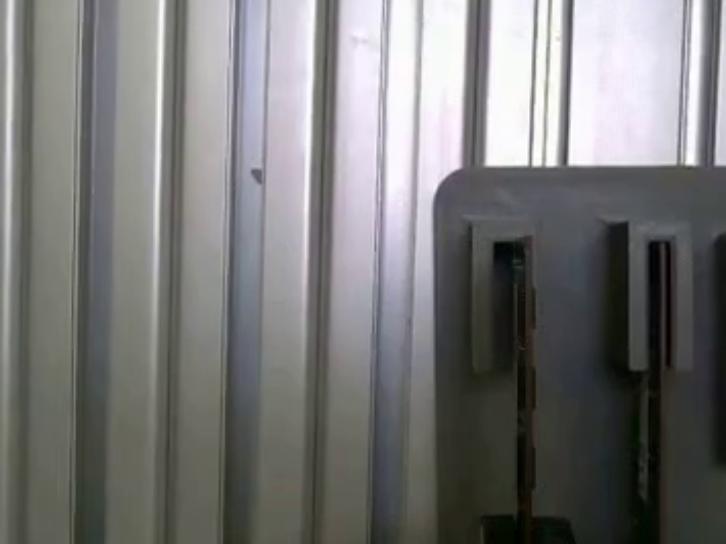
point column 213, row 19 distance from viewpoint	0.22 metres
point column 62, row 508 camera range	0.22 metres
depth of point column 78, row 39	0.22 metres
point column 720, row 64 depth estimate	0.20 metres
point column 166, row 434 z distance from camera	0.22 metres
